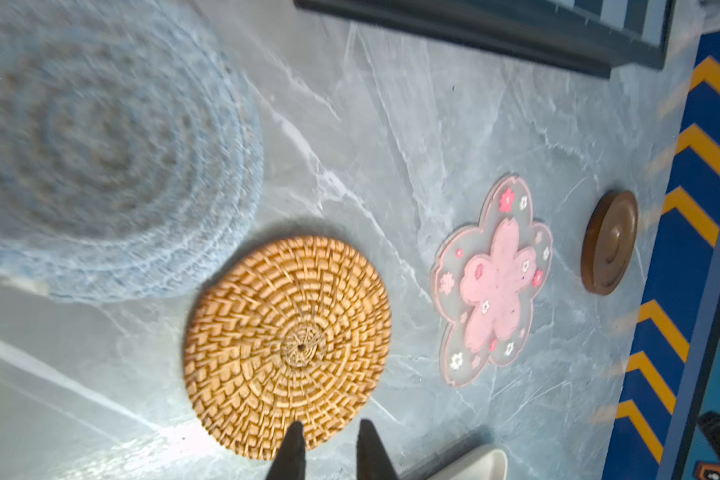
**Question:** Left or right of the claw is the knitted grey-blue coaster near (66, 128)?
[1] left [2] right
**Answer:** 1

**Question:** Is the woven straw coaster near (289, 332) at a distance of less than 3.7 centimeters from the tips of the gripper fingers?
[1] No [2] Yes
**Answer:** 1

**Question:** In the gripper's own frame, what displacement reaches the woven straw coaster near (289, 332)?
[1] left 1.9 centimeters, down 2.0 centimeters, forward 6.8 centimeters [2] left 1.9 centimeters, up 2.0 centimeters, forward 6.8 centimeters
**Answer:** 1

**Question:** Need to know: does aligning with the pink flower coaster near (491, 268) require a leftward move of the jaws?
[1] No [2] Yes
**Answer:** 1

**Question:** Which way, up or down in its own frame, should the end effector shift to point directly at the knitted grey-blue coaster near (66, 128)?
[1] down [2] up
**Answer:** 2

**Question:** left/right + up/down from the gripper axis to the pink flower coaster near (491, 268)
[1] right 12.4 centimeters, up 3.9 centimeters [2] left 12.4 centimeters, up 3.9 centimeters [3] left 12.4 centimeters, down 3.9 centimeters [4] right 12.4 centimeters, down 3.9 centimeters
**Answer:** 4

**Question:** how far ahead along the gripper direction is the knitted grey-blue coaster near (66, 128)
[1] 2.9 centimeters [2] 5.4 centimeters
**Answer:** 2

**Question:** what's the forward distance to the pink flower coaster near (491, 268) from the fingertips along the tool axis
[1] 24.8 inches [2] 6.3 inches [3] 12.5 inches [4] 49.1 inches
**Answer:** 2

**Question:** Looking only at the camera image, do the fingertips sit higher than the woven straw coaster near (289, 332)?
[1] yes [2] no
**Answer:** 2

